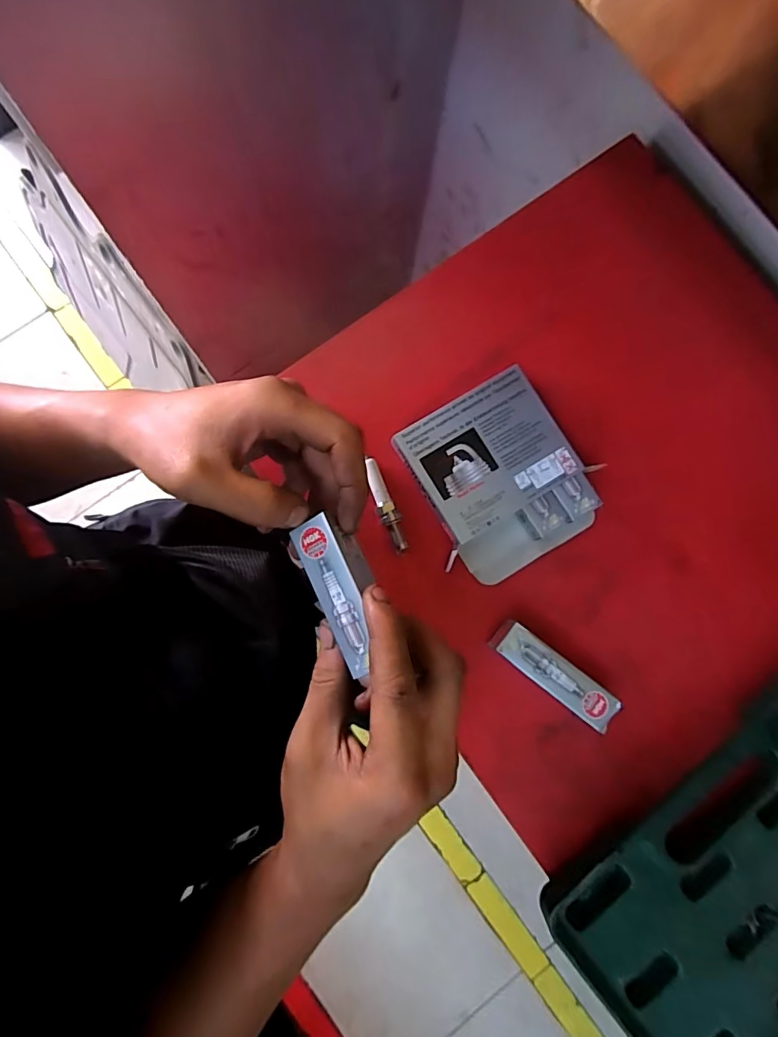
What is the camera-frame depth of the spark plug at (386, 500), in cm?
35.2
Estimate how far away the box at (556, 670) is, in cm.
33.4
